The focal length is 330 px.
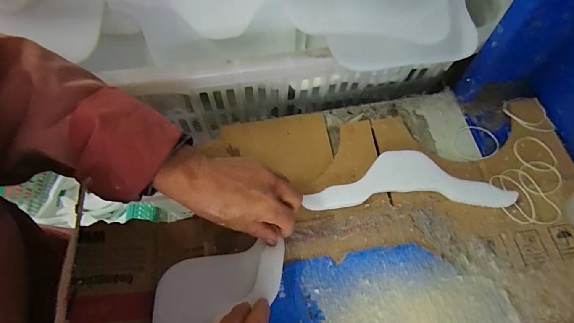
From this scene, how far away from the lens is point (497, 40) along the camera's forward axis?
398 mm

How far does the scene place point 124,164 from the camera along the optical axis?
301mm

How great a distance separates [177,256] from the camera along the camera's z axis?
1.353ft

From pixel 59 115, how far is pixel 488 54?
478mm

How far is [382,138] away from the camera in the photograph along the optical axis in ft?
1.484

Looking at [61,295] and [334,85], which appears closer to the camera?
[61,295]

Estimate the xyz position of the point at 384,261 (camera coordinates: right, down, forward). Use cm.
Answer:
(11.4, 11.7, 38.5)

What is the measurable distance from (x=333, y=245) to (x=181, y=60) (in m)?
0.294

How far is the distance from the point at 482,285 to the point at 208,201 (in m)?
0.315

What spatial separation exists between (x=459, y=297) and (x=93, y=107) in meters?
0.417

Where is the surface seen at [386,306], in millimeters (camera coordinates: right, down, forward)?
(110, 160, 365)

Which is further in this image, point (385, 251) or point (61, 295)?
point (385, 251)

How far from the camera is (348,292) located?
0.375m

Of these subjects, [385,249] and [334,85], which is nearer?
[385,249]

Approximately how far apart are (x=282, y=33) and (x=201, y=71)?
0.130 meters

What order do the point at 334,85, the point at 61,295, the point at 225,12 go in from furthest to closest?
the point at 334,85, the point at 225,12, the point at 61,295

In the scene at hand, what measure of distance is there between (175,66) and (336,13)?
0.682ft

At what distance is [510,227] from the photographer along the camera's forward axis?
0.401 meters

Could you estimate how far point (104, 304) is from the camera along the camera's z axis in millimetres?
370

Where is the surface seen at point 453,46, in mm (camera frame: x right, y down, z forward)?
(194, -133, 386)

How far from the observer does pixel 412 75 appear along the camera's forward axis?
1.736 ft

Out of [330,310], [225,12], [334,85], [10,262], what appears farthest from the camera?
[334,85]

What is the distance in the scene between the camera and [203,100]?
48.4 cm
